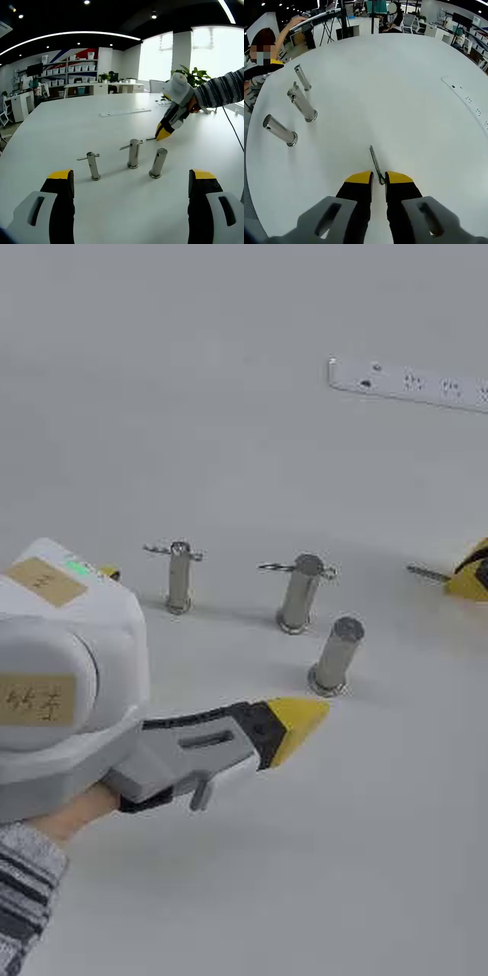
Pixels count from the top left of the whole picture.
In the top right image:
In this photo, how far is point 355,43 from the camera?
1.177 ft

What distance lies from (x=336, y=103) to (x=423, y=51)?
16.11 inches

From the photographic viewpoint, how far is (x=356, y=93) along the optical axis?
7.95 inches

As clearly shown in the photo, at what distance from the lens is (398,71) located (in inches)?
9.30

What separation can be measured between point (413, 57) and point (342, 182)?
1.271ft

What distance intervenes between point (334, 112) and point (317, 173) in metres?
0.10

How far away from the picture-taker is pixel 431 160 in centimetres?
13.0

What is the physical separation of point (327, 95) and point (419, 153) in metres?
0.20

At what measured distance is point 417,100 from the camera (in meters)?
0.19

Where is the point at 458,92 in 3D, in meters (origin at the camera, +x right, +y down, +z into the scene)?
(0.245, -0.083, 0.200)

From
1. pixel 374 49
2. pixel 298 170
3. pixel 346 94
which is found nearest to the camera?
pixel 298 170

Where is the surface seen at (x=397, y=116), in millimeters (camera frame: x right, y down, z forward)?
(51, -9, 170)

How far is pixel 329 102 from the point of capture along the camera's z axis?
0.20 m

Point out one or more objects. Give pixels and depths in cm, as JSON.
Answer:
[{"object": "loose cotter pin", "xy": [375, 162], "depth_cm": 13.6}]

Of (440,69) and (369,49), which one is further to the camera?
(369,49)

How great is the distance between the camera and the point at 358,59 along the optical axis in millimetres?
277

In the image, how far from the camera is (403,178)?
0.279 ft

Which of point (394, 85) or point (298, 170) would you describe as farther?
point (394, 85)
